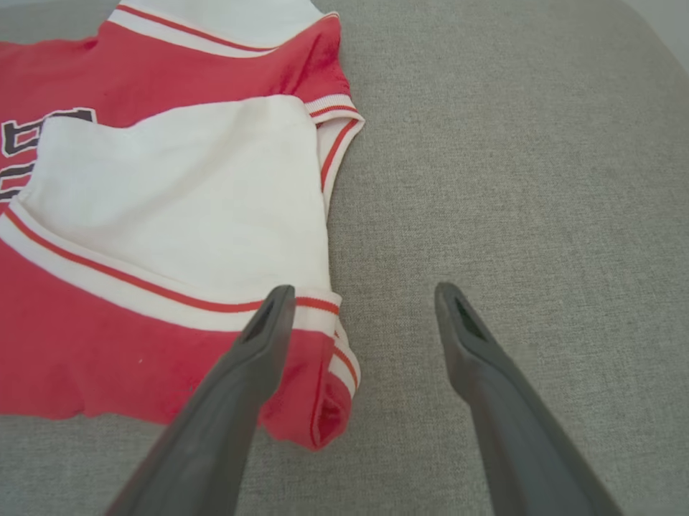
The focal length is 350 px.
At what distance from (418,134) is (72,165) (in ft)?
0.590

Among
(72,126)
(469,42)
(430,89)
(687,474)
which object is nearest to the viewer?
(687,474)

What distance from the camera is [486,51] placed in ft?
0.818

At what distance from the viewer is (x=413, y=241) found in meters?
0.175

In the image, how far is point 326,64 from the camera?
220 mm

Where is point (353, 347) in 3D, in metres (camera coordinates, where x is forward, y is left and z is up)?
(0.156, -0.004, -0.040)

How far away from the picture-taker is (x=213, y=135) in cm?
19.1

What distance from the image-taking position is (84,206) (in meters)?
0.177

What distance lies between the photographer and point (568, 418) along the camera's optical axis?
0.457 ft

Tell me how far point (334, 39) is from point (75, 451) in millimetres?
247

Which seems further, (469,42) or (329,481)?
(469,42)

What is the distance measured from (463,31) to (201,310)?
10.33 inches

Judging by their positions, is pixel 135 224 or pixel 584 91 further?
pixel 584 91

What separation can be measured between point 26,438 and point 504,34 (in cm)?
36.7

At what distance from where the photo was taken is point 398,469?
0.137 m

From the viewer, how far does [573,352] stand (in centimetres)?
15.1

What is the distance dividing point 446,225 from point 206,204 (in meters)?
0.119

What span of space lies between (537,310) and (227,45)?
24.3 centimetres

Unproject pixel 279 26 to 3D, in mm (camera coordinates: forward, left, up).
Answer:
(252, 43, 155)

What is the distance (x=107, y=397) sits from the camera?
146 mm

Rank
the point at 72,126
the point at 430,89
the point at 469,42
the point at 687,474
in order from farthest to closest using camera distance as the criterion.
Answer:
the point at 469,42
the point at 430,89
the point at 72,126
the point at 687,474

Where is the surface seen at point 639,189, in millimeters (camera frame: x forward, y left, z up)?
(191, -171, 41)

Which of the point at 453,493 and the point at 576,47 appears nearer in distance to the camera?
the point at 453,493
